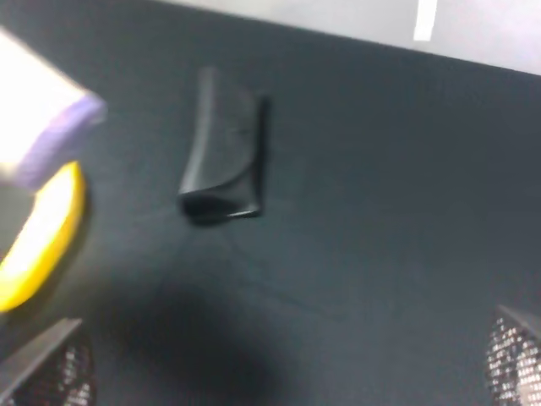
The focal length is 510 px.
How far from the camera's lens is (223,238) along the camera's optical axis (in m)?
0.480

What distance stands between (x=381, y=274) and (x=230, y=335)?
14.1 centimetres

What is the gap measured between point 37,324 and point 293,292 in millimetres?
218

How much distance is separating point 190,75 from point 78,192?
199 millimetres

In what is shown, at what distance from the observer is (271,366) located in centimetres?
41.1

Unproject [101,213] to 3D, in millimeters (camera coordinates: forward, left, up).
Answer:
(501, 165, -10)

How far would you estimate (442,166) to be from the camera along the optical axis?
514 millimetres

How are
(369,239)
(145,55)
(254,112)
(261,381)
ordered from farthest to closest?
(145,55), (254,112), (369,239), (261,381)

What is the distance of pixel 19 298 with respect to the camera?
440 millimetres

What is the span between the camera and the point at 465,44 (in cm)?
58.4

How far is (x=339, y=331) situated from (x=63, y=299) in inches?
9.41

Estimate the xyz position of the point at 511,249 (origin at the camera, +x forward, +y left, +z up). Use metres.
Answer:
(0.458, -0.211, -0.041)

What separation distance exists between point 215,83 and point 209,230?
169mm

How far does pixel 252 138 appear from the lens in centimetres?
53.0

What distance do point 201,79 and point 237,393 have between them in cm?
32.8

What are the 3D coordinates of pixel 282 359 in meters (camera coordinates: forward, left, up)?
(0.414, -0.008, -0.125)

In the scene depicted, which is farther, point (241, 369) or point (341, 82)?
point (341, 82)

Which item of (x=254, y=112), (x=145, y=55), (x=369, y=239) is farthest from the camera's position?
(x=145, y=55)

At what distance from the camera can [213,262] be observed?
1.530ft

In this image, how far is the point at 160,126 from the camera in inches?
22.25

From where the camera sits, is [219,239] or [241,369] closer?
[241,369]

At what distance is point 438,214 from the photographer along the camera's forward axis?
48.2cm

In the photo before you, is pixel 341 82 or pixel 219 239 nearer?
pixel 219 239
